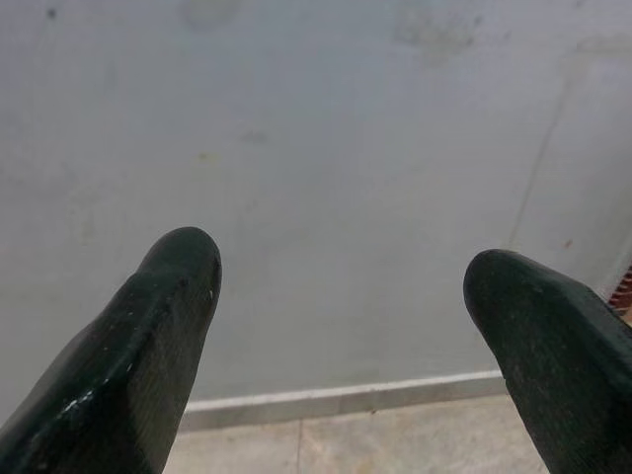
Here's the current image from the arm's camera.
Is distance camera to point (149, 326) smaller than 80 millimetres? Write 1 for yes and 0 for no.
1
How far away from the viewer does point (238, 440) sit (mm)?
895 millimetres
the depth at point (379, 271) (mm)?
755 millimetres
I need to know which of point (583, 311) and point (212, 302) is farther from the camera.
Point (212, 302)
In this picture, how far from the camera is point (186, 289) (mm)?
76 millimetres
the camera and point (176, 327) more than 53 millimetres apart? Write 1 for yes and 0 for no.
1
